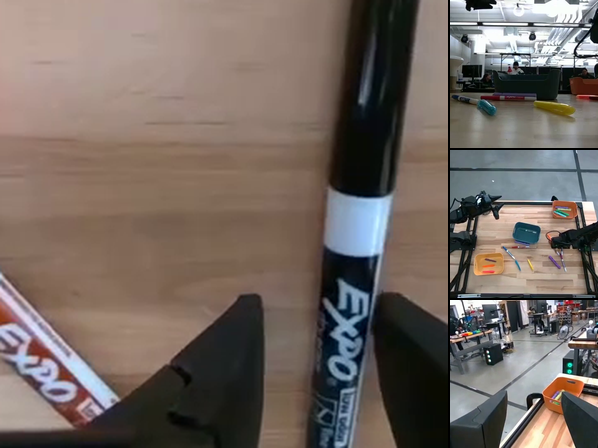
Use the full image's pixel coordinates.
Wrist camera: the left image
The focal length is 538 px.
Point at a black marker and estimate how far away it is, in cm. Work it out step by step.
Position in the image: (361, 173)
Edges: (325, 217), (388, 225)
Apparent span = sqrt((388 - 325)**2 + (225 - 217)**2) = 64 px
Physical span ~ 1.1 cm
Depth = focal length * physical span / apparent span = 538 * 1.1 / 64 = 9.2 cm
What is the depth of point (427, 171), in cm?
9.5
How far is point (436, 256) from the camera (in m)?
0.103
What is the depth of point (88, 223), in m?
0.100
